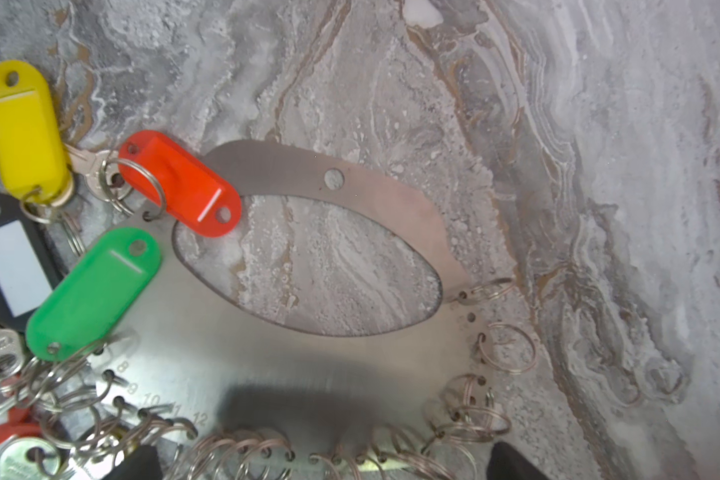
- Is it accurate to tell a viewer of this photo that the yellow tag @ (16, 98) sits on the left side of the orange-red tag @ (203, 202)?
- yes
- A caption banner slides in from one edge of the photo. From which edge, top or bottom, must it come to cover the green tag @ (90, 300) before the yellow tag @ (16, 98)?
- bottom
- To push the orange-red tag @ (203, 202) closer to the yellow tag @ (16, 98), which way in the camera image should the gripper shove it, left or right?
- left
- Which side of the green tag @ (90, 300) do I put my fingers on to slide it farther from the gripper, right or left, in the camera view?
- right
